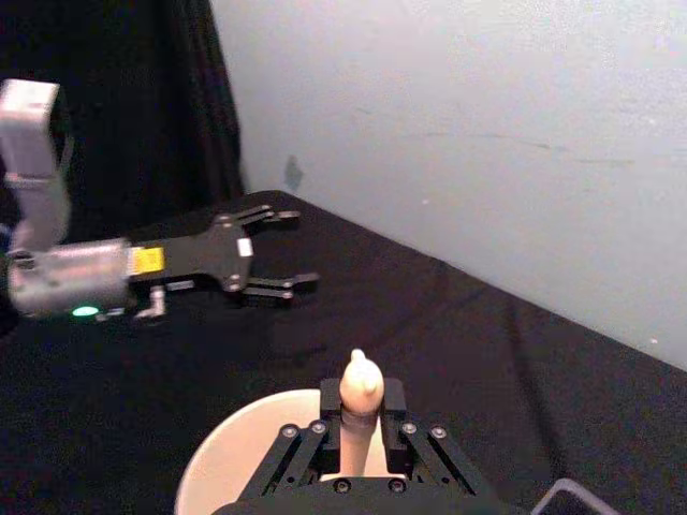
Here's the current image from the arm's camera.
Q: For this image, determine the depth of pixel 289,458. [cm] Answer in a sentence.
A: From the lens, pixel 289,458 is about 12.3 cm away.
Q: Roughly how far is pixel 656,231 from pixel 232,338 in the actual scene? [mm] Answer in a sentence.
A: The distance separating pixel 656,231 and pixel 232,338 is roughly 417 mm.
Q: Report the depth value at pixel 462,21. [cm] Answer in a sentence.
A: Looking through the camera, pixel 462,21 is about 43.1 cm away.
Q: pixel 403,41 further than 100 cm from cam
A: no
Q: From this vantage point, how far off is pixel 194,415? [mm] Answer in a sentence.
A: From where the picture was taken, pixel 194,415 is about 368 mm away.
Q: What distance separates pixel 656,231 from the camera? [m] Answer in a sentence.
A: Pixel 656,231 lies at roughly 0.360 m from the camera.
